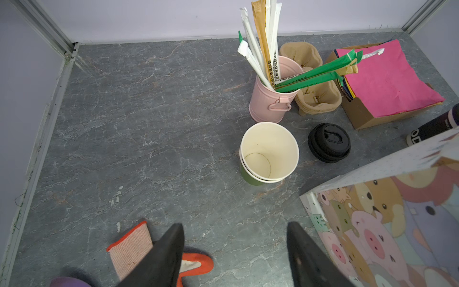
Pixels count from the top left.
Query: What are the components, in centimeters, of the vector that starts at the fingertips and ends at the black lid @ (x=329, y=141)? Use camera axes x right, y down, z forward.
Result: 21.7, -5.0, 26.3
